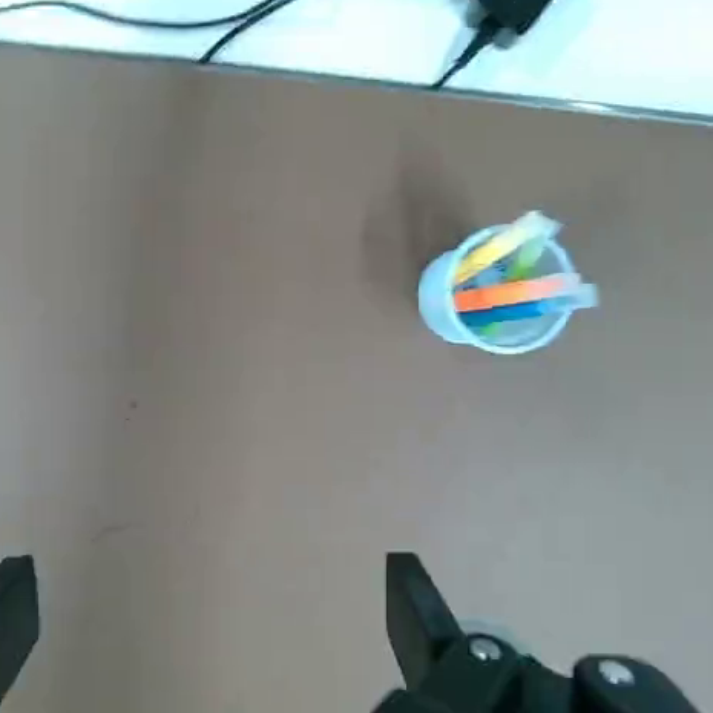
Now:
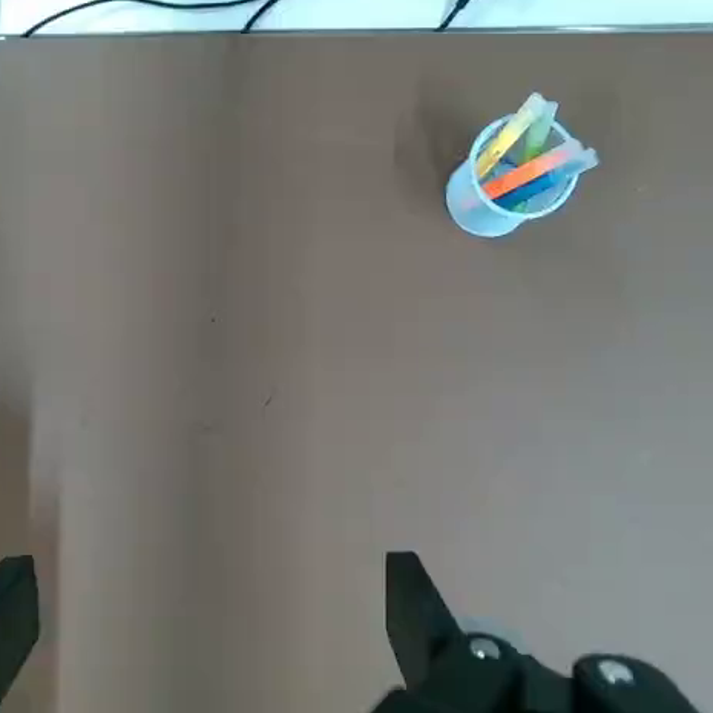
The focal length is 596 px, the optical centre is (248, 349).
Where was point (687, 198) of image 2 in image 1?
[692, 324]
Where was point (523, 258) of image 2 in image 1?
[498, 372]
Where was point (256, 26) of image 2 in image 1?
[216, 58]
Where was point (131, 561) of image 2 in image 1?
hidden
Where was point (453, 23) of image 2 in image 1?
[450, 82]
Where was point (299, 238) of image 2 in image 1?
[244, 321]
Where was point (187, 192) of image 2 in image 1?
[118, 251]
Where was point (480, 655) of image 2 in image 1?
on the gripper
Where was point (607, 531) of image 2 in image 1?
hidden
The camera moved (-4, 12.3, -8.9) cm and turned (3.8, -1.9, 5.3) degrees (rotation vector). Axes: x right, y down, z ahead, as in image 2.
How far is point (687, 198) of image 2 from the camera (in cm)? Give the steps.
Match in image 1: (692, 324)
Lens distortion: small
With the camera's turn undone = (692, 324) rotated by (-3.8, 1.9, -5.3) degrees = (720, 321)
Shift in y = 321 - 198 = 123 px
Pixels from centre = 321 - 349 = -28 px
Depth = (focal length * move down - pixels from centre * move ahead) / shift = (596 * 12.3 - (-28) * (-8.9)) / 123 = (7330.8 - 249.2) / 123 = 7081.6 / 123 = 57.6 cm
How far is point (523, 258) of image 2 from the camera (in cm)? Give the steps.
Match in image 1: (498, 372)
Lens distortion: small
With the camera's turn undone = (498, 372) rotated by (-3.8, 1.9, -5.3) degrees = (525, 388)
Shift in y = 388 - 258 = 130 px
Pixels from centre = 388 - 349 = 39 px
Depth = (focal length * move down - pixels from centre * move ahead) / shift = (596 * 12.3 - 39 * (-8.9)) / 130 = (7330.8 - (-347.1)) / 130 = 7677.9 / 130 = 59.1 cm
